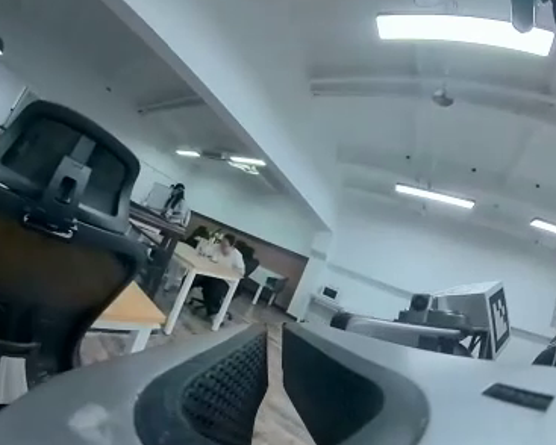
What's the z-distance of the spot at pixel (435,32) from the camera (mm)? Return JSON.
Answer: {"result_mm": 1021}
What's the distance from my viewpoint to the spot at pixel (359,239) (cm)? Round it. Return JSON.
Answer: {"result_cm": 462}
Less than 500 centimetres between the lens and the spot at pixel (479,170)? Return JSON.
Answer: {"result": true}
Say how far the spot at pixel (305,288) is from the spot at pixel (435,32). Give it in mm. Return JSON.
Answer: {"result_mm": 4549}
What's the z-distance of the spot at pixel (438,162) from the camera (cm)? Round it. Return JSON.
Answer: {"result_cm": 313}
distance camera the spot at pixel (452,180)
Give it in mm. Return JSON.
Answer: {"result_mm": 3329}
